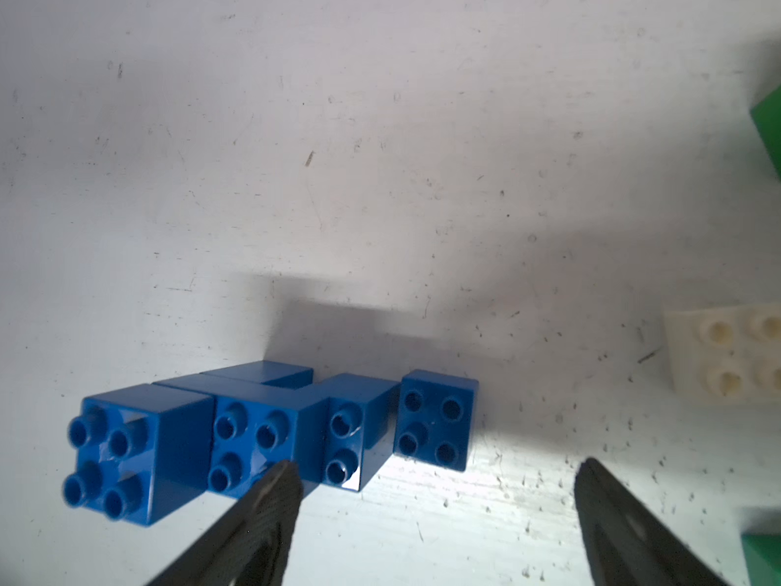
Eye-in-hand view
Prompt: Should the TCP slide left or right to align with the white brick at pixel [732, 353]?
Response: Horizontally, the white brick at pixel [732, 353] is offset from the gripper to the right.

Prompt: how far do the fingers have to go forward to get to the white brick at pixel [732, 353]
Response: Moving straight along its axis, the tool tip reaches the level of the white brick at pixel [732, 353] after 1.3 in.

